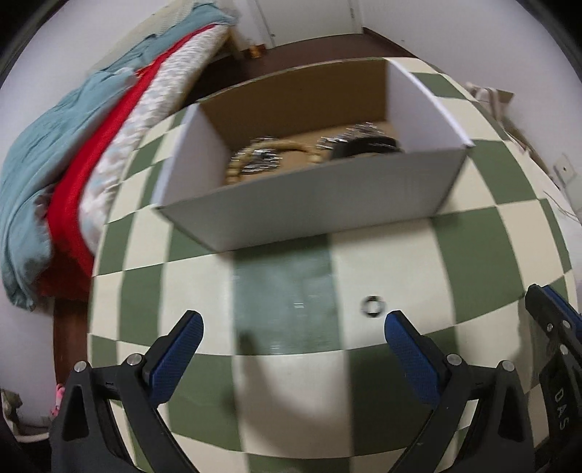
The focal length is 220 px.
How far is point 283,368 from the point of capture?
0.126m

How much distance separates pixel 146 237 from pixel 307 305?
0.184m

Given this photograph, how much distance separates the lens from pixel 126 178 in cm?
27.1

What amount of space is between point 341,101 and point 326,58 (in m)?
1.490

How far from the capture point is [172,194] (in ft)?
0.399

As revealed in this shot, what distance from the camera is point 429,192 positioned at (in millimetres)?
112

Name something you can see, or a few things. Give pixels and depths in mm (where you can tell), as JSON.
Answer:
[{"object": "table", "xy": [473, 181], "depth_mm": 138}, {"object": "open white cardboard box", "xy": [309, 203], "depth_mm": 117}, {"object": "beaded strand", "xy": [239, 167]}, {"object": "dark band", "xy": [367, 144]}]

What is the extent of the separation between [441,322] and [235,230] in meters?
0.144

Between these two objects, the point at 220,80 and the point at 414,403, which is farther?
the point at 220,80

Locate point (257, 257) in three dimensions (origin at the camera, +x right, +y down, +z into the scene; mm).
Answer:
(-25, 7, 160)

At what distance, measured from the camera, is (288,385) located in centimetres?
12.1

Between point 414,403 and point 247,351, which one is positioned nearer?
point 414,403

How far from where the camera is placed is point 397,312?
97mm

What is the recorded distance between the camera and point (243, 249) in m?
0.165

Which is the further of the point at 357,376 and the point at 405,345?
the point at 357,376

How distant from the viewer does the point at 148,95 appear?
16.89 inches

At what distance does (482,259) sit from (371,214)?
0.302 feet

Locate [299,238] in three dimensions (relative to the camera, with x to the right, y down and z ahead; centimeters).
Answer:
(0.5, -0.6, 15.7)
